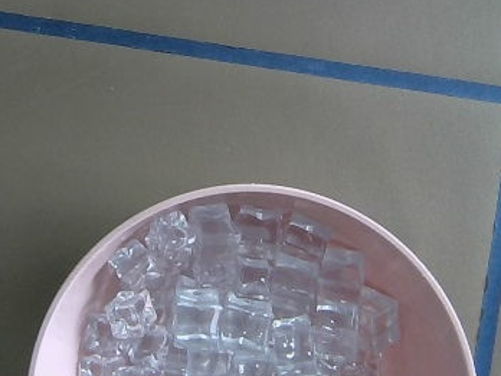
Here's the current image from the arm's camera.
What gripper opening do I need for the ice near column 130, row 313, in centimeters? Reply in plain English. Around 2.3 cm across.
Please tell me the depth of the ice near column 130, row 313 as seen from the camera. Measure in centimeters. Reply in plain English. It's 34.3 cm away.
